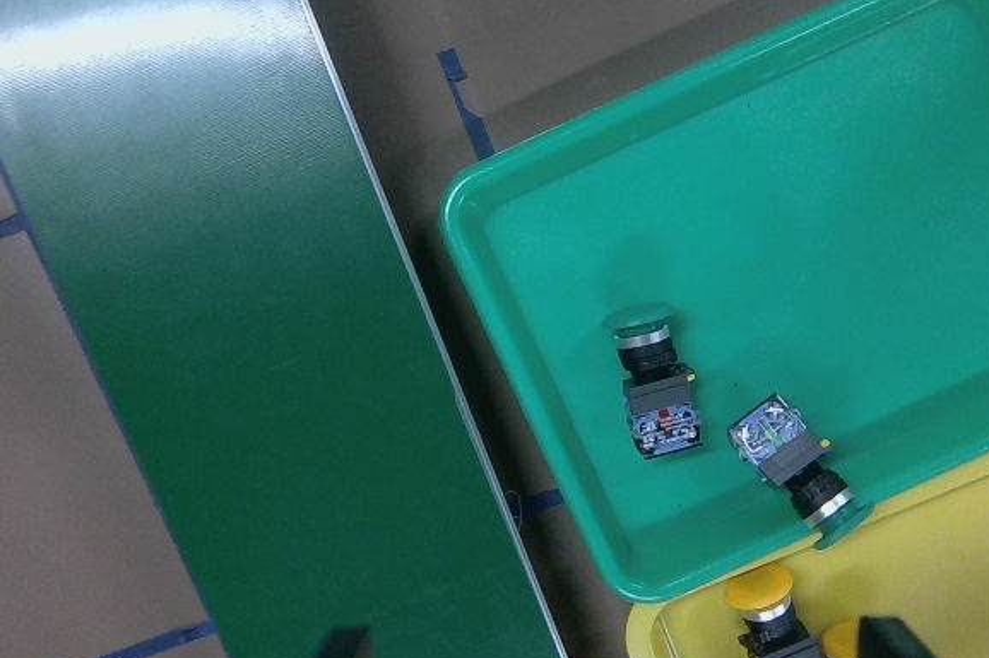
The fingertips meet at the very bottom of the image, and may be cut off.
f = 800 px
From the tips of the fingers, how far forward along the approach axis is the yellow button @ <758, 588>, in cm?
27.0
